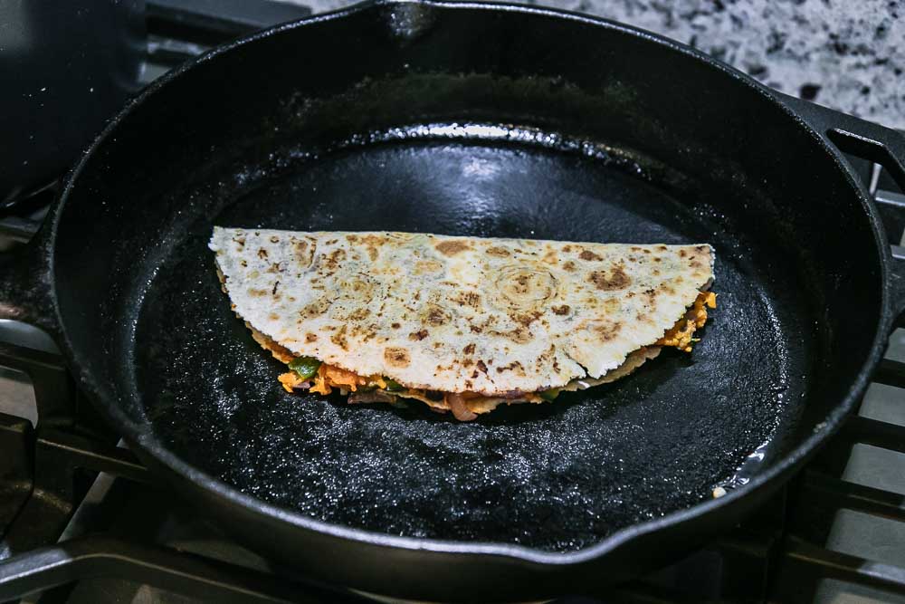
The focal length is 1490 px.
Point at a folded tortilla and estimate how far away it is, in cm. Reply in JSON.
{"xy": [460, 311], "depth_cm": 54.5}
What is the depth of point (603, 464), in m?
0.51
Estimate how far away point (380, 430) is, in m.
0.52
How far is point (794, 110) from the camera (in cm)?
57.7
